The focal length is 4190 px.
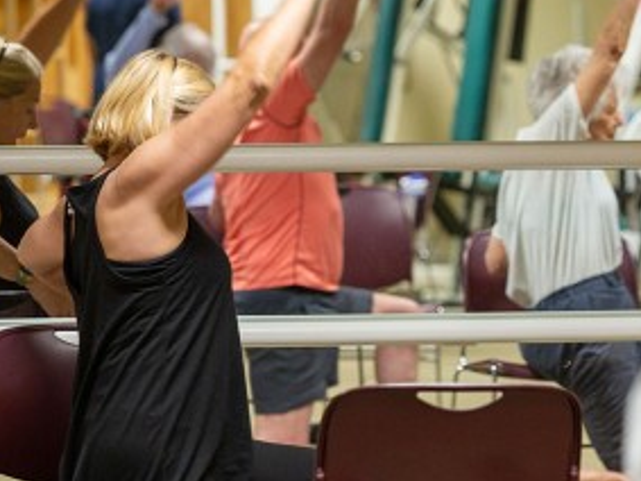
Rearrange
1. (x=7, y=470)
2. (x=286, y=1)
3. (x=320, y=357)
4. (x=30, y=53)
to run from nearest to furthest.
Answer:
1. (x=286, y=1)
2. (x=7, y=470)
3. (x=30, y=53)
4. (x=320, y=357)

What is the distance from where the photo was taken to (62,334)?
784 centimetres

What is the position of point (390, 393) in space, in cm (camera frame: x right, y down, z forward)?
(12, 26, 714)

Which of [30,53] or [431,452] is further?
[30,53]

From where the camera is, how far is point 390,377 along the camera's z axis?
509 inches

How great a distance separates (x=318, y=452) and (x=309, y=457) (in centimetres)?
57

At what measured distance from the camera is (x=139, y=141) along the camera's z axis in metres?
6.73

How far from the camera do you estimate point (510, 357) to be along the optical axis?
10242 mm

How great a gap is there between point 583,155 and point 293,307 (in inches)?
122

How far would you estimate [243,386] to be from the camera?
22.4 feet

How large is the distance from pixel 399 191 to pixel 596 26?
208 centimetres

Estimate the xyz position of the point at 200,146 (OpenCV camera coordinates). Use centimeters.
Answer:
(-18, -14, 622)

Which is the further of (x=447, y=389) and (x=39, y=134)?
(x=39, y=134)

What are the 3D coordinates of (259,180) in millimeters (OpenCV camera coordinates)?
(-162, -159, 11126)

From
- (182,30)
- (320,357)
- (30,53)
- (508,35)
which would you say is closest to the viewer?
(30,53)

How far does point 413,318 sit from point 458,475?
945 mm

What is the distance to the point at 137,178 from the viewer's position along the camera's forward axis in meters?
6.36

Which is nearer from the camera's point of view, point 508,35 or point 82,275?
point 82,275

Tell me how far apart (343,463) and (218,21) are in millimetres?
8212

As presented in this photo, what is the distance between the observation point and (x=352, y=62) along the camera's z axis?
652 inches

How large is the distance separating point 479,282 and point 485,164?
3.07 meters

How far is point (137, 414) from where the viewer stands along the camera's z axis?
6.58 meters

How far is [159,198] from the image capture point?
6366mm
